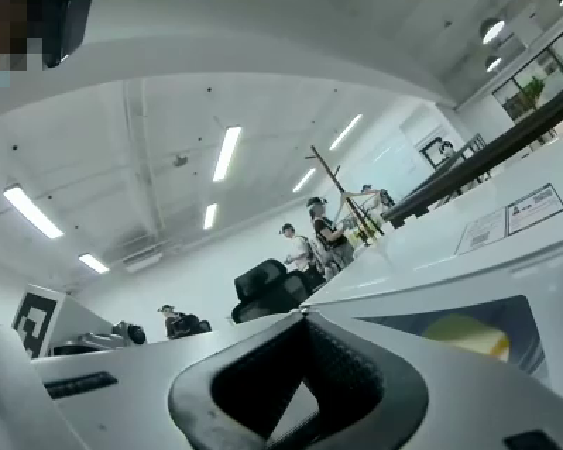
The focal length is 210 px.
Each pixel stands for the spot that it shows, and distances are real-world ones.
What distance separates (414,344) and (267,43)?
1.48m

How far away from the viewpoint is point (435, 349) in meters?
0.06

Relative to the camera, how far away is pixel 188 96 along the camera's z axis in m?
2.48

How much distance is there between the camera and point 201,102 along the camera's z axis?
2657 mm

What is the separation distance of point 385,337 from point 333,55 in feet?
6.14

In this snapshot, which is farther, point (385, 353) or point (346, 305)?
point (346, 305)

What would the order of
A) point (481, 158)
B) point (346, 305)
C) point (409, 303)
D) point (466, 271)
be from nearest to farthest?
point (466, 271) < point (409, 303) < point (346, 305) < point (481, 158)

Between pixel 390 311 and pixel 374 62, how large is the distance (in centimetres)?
246.7

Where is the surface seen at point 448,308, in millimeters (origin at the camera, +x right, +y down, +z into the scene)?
(130, 70, 135)

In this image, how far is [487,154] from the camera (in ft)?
1.70

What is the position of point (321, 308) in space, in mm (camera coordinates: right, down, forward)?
(54, 119, 292)

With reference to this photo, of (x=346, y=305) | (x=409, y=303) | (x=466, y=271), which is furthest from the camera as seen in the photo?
(x=346, y=305)

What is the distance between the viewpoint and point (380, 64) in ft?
5.86

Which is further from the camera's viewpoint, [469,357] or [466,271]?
[466,271]

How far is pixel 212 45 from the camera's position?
2.901ft

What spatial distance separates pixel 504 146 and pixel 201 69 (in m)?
1.44

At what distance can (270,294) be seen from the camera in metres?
1.29

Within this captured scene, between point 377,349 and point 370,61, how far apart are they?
2.47 metres

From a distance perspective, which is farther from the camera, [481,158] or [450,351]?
[481,158]

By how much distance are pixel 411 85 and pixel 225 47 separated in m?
2.60

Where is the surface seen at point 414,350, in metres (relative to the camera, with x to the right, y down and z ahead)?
(0.045, 0.045, 0.061)

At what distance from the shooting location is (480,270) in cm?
10.5

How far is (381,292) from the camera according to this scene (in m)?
0.19
